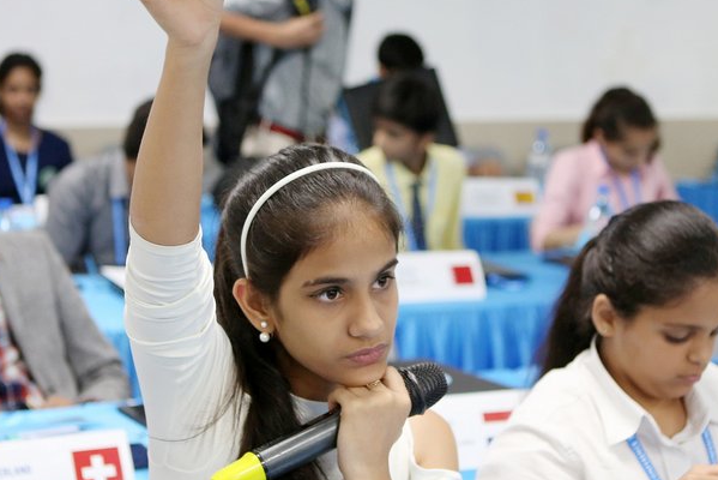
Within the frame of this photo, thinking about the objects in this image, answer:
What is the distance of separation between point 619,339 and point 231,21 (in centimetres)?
276

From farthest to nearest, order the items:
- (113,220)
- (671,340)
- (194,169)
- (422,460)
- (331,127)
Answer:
(331,127), (113,220), (671,340), (422,460), (194,169)

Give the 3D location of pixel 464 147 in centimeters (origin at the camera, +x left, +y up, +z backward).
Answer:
(-63, 56, -752)

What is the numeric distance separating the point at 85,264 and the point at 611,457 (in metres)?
2.64

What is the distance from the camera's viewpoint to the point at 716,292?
69.4 inches

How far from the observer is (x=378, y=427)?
128 centimetres

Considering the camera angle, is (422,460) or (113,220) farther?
(113,220)

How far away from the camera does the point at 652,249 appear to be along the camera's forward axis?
1787 millimetres

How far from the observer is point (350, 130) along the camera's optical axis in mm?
5131

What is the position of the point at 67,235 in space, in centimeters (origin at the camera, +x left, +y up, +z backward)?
(99, 1, -426)

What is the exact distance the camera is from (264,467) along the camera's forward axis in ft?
3.93

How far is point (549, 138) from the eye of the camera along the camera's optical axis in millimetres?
7654

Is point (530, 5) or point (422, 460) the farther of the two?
point (530, 5)

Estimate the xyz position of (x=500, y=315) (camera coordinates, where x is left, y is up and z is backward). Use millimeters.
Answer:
(-414, -219, -3669)

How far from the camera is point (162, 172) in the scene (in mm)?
1195

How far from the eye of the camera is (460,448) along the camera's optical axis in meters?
2.23

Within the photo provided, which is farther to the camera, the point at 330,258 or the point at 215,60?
the point at 215,60

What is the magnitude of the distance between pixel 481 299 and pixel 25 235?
144 cm

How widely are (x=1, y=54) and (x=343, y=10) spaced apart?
2.52 m

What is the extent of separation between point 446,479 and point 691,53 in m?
7.04

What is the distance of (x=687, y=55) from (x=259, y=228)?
7129 mm

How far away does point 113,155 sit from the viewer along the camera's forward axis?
4.34 m

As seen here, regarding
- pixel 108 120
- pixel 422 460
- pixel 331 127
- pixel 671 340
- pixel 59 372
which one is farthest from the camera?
pixel 108 120
